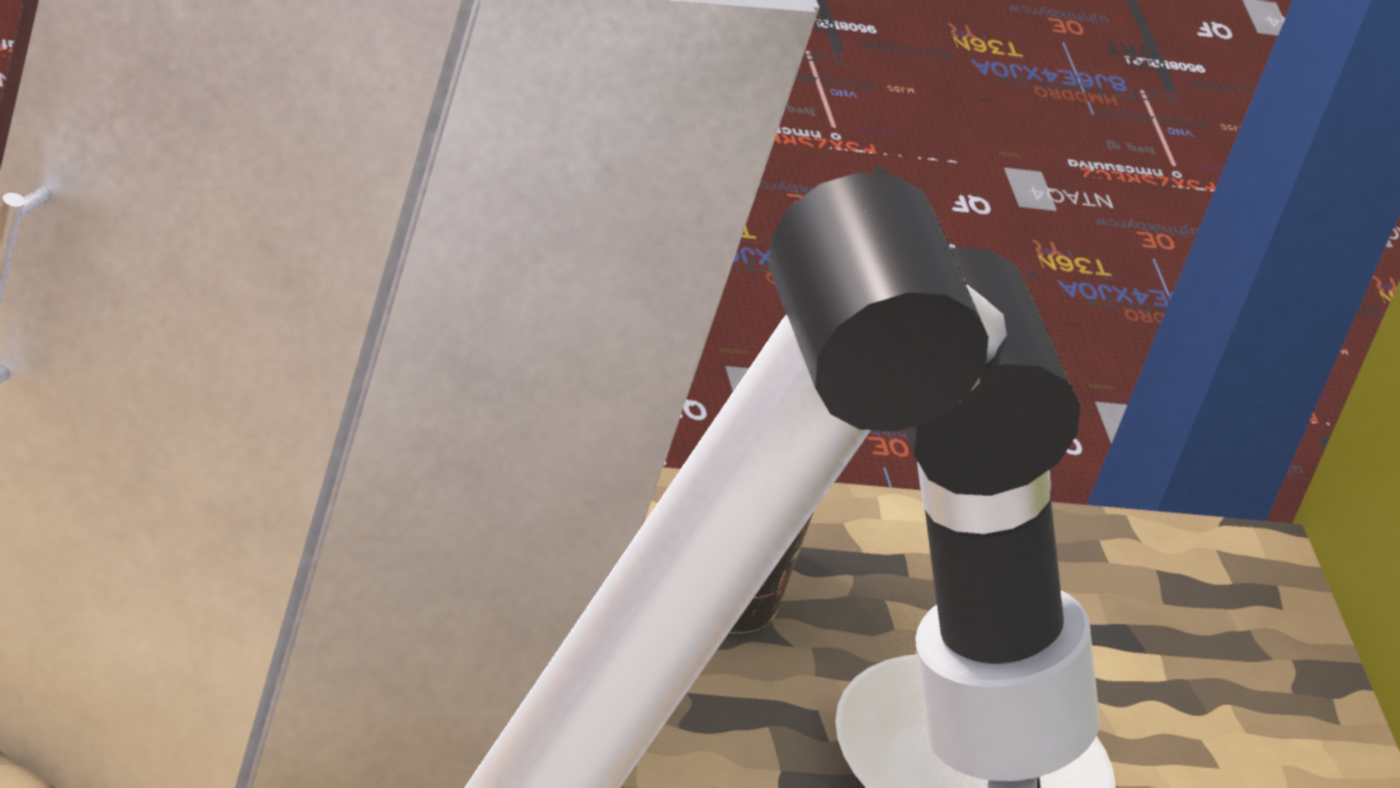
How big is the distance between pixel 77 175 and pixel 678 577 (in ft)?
1.465

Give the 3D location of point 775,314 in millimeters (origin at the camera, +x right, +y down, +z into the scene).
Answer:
(71, -75, 4646)

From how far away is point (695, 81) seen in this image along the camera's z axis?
2.387 meters

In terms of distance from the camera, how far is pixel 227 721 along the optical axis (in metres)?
2.594

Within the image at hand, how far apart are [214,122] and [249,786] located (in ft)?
1.300

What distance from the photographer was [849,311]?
6.959 feet

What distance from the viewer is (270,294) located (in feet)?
8.049

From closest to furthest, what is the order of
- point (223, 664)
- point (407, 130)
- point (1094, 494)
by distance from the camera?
point (407, 130) → point (223, 664) → point (1094, 494)

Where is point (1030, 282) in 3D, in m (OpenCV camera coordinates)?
(0.321, -0.108, 4.803)

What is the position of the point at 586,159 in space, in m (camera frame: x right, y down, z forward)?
(-0.055, -0.114, 2.401)

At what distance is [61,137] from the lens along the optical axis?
248.2cm

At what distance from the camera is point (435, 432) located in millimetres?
2491

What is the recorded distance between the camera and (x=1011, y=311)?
224.3cm

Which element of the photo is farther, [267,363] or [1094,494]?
[1094,494]

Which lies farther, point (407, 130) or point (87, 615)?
point (87, 615)

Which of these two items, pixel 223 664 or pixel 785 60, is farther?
pixel 223 664

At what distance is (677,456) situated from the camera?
443.2 cm

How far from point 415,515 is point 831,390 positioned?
1.429 feet

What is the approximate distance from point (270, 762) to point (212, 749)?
3.1 centimetres

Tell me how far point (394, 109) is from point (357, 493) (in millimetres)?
235

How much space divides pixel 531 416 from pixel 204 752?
0.274 meters

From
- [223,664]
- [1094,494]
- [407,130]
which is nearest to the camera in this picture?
[407,130]

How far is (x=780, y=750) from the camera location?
287.5 centimetres
